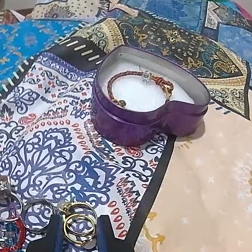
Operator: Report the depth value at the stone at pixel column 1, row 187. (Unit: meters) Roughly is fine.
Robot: Estimated at 0.13 meters.
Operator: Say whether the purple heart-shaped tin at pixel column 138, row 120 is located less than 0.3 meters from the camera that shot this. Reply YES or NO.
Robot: YES
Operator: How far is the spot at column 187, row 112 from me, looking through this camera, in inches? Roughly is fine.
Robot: The spot at column 187, row 112 sits about 7 inches away.
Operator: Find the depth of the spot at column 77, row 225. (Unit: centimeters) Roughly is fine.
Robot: Approximately 11 centimeters.
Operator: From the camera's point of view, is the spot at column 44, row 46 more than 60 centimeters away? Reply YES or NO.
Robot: NO
